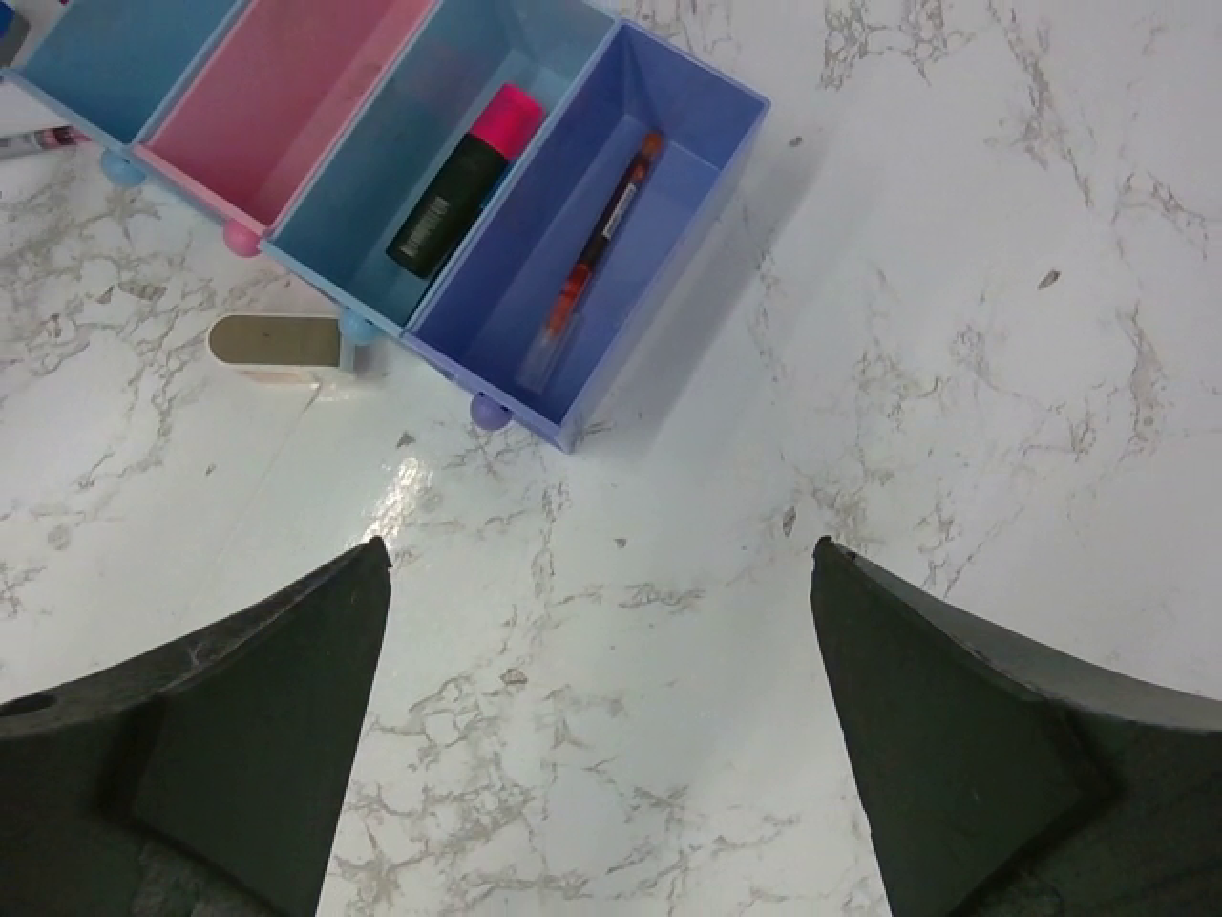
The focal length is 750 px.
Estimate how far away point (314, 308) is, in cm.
38.5
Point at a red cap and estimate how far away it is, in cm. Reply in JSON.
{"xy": [510, 119], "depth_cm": 36.7}
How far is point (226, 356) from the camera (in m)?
0.34
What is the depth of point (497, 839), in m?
0.35
